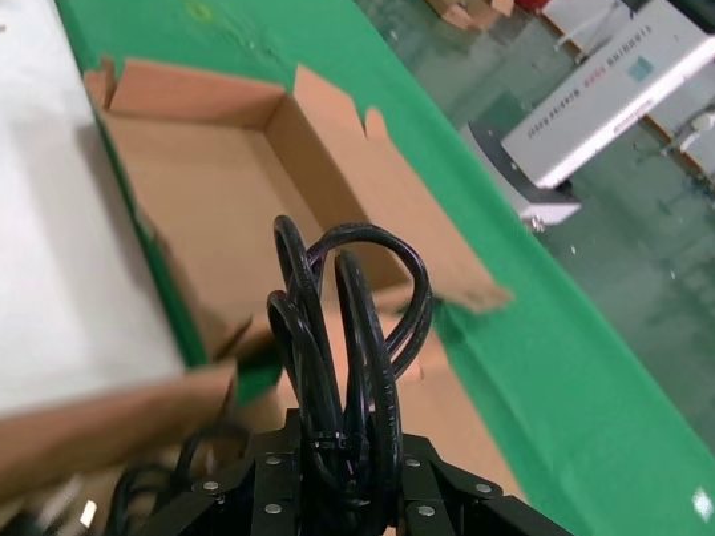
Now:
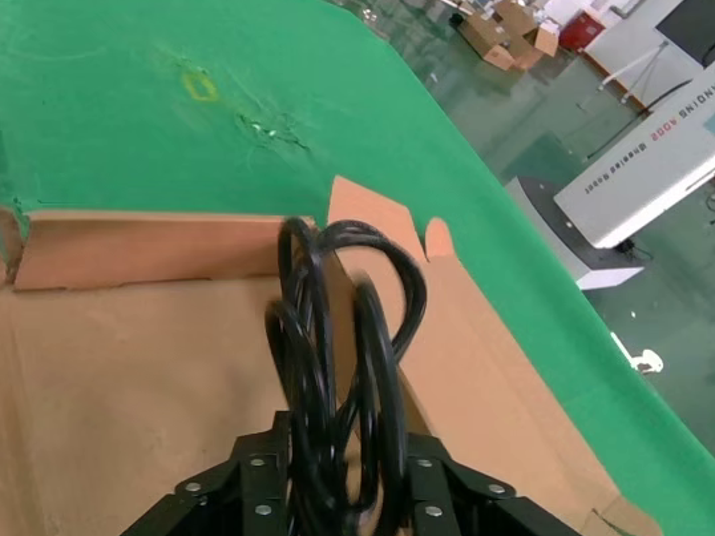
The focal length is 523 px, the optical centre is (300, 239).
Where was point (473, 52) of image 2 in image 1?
[432, 12]
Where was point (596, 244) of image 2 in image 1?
[537, 183]
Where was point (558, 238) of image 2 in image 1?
[502, 175]
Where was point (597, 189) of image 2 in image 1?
[538, 133]
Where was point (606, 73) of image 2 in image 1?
[561, 34]
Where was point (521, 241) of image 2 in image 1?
[443, 136]
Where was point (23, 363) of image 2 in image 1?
[120, 149]
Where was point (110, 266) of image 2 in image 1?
[162, 104]
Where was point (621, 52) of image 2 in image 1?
[576, 13]
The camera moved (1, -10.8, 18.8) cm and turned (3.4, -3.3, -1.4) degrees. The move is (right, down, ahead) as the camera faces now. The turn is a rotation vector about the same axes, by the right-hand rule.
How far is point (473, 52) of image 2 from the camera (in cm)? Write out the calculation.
In image 1: (432, 12)
Lens distortion: small
With the camera's turn undone = (432, 12) rotated by (-3.4, 3.3, 1.4) degrees = (466, 48)
Shift in x = 466 - 473 = -7 px, too small to triangulate
Estimated depth: about 439.4 cm
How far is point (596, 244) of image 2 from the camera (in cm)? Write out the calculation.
In image 1: (537, 183)
Lens distortion: small
With the camera's turn undone = (537, 183) rotated by (-3.4, 3.3, 1.4) degrees = (574, 219)
Shift in y = 219 - 244 = -25 px
Pixels from centre = 219 - 239 = -20 px
Depth = (focal length * move down - pixels from centre * move ahead) / shift = (523 * (-10.8) - (-20) * 18.8) / (-25) = (-5648.4 - (-376)) / (-25) = -5272.4 / (-25) = 210.9 cm
